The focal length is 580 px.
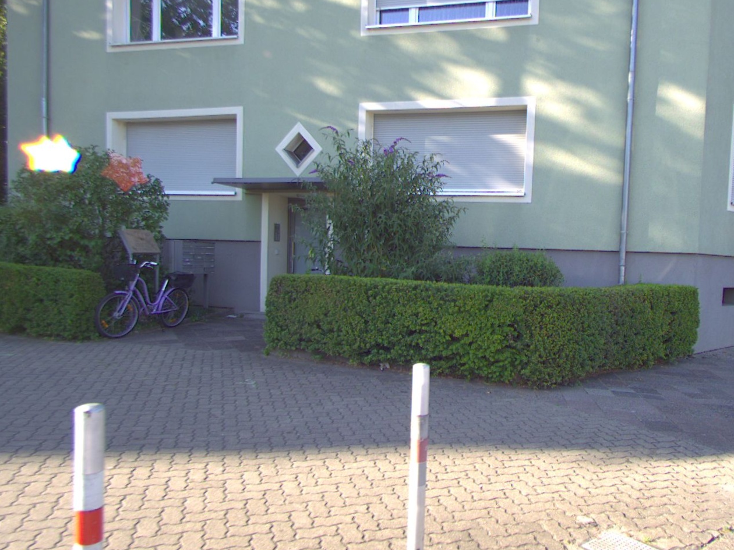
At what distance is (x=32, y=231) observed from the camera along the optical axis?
30.0ft

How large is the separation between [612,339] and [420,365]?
8.00ft

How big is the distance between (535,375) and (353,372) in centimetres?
207

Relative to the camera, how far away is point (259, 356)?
7.37 metres

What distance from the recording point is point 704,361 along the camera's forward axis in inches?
321

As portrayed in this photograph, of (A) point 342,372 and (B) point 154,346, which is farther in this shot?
(B) point 154,346

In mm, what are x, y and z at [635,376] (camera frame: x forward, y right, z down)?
(7058, 3426, 1248)

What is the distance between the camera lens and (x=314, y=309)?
7.13 metres

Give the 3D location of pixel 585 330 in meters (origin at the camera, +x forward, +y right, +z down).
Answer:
(6.50, 2.54, 0.62)

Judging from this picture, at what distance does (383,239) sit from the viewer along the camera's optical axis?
26.6 ft

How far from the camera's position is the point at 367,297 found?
6.83 metres

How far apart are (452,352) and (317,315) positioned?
5.69 ft

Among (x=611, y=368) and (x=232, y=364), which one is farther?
(x=611, y=368)

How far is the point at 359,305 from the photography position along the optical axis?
686cm

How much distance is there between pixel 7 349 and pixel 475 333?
5736mm

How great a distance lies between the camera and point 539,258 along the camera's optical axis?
25.4 ft

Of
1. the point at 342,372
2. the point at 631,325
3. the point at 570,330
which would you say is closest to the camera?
the point at 570,330

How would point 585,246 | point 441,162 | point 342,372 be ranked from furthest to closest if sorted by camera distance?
point 585,246
point 441,162
point 342,372

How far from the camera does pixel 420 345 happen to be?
22.2 ft

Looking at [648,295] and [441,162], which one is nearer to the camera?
[648,295]

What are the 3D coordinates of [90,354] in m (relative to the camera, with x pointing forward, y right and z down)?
(7.40, -3.35, 0.94)

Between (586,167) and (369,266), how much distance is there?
4.24 metres

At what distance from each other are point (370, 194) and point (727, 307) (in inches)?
261
